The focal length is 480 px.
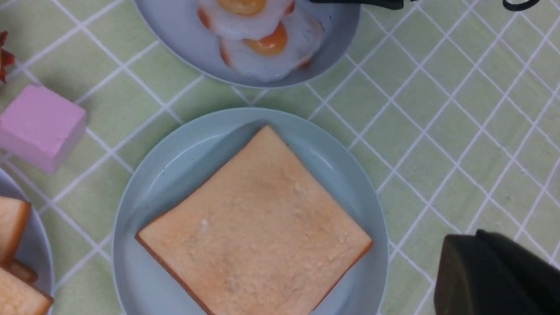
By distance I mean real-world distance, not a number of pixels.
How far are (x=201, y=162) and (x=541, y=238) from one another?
297 mm

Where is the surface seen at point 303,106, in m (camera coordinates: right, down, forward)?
(0.019, -0.040, 0.381)

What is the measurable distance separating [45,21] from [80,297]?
7.44 inches

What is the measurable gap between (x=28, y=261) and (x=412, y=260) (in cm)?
26.2

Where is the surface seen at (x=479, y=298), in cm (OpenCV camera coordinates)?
(3.7, 2.7, 9.1)

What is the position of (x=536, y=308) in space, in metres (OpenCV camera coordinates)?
(0.047, 0.028, 0.089)

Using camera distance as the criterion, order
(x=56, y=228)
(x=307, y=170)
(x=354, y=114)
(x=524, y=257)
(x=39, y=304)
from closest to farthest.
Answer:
1. (x=524, y=257)
2. (x=39, y=304)
3. (x=56, y=228)
4. (x=307, y=170)
5. (x=354, y=114)

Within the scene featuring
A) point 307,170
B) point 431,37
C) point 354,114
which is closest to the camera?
point 307,170

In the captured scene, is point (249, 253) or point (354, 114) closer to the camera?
point (249, 253)

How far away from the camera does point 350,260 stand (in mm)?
334

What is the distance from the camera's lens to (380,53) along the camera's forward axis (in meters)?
0.42

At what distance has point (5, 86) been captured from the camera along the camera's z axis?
1.041 ft

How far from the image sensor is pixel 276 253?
31.9 cm

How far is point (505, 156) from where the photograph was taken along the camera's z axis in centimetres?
43.0

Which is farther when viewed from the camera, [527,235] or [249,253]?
[527,235]

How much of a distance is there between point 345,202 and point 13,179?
223mm

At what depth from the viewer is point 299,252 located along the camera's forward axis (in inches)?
12.74

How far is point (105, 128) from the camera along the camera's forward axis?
32.8 cm

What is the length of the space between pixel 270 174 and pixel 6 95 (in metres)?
0.18

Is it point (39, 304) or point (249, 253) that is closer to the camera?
point (39, 304)

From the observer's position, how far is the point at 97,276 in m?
0.30

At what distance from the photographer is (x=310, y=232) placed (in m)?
0.33

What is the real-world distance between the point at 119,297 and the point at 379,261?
6.89 inches
